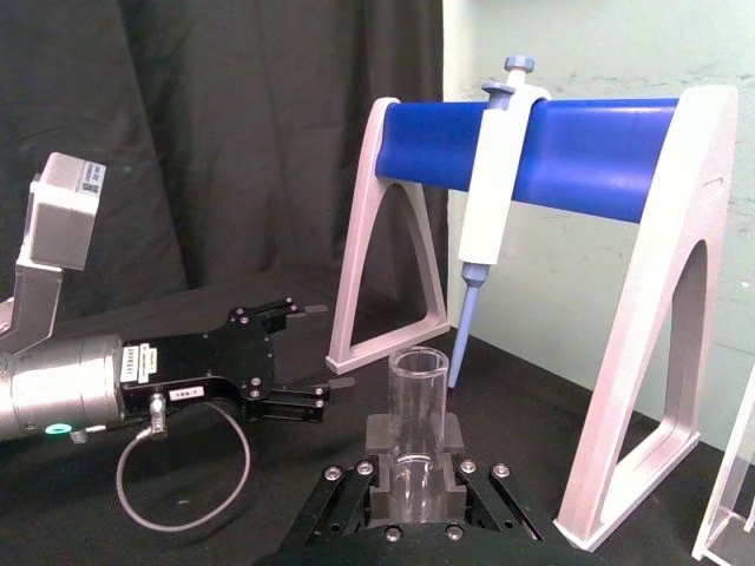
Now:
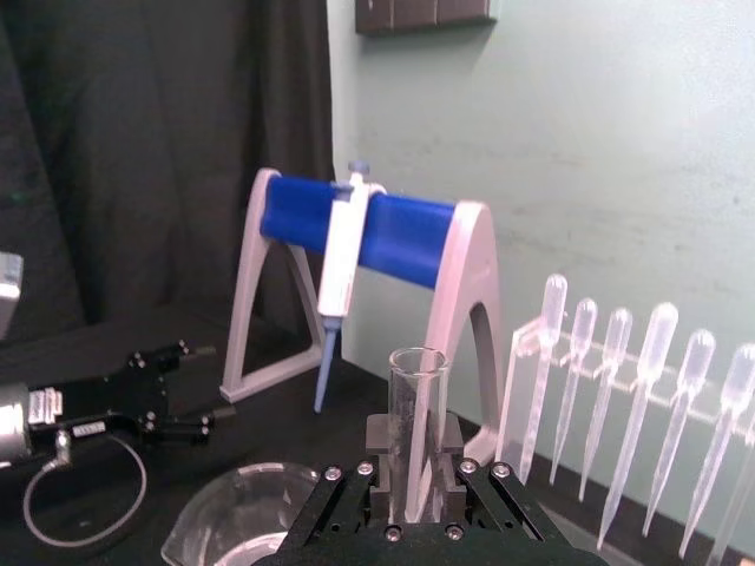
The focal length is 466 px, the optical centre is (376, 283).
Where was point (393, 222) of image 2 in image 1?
[569, 135]
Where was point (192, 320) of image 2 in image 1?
[293, 286]
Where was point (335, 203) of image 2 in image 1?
[486, 112]
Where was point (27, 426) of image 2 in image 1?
[119, 384]
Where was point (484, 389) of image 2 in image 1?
[677, 370]
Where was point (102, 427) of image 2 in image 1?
[200, 392]
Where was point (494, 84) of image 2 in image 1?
out of view
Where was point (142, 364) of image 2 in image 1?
[245, 321]
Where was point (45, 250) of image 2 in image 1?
[148, 209]
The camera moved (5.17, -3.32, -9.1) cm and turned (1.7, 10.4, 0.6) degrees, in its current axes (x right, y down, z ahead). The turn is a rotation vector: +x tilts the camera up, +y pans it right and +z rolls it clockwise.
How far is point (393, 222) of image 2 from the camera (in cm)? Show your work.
In image 1: (569, 135)
Lens distortion: small
With the camera's turn undone = (569, 135) rotated by (-1.7, -10.4, -0.6) degrees = (473, 156)
Disparity in x = 473 - 393 = 80 px
Pixels from centre = 473 - 376 = 97 px
Depth = (focal length · move right - pixels from centre · move ahead) / disparity = (466 · 5.17 - 97 · (-9.1)) / 80 = (2409.22 - (-882.7)) / 80 = 3291.92 / 80 = 41.1 cm
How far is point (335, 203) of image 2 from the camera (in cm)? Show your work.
In image 1: (486, 112)
Lens distortion: small
With the camera's turn undone = (486, 112) rotated by (-1.7, -10.4, -0.6) degrees = (397, 131)
Disparity in y = 131 - 203 = -72 px
Pixels from centre = 131 - 283 = -152 px
Depth = (focal length · move down - pixels from centre · move ahead) / disparity = (466 · (-3.32) - (-152) · (-9.1)) / (-72) = (-1547.12 - 1383.2) / (-72) = -2930.32 / (-72) = 40.7 cm
